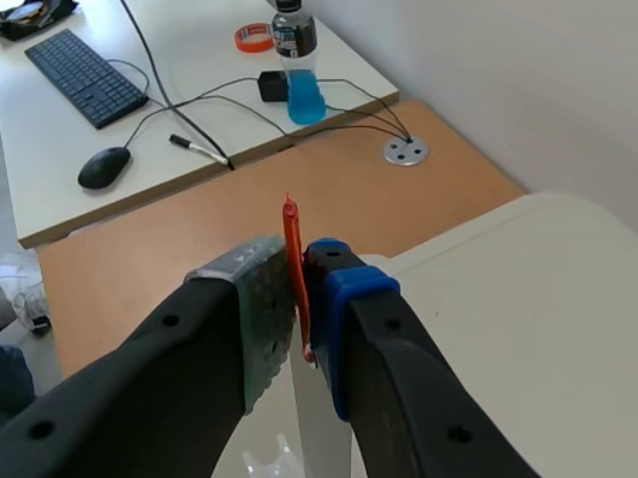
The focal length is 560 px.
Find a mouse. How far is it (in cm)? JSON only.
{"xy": [99, 171], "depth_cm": 91.2}
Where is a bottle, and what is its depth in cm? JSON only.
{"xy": [292, 26], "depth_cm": 84.9}
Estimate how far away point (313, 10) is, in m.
1.275
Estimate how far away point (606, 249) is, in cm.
49.2
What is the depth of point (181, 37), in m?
1.227
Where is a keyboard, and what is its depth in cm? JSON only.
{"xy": [99, 92], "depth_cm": 108.2}
